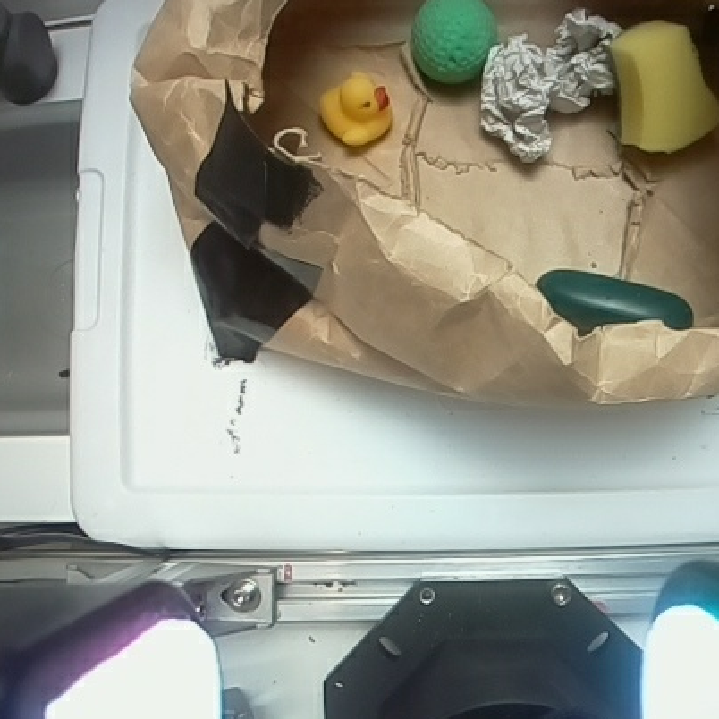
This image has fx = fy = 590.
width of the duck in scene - 3.3 centimeters
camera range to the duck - 26.7 centimeters
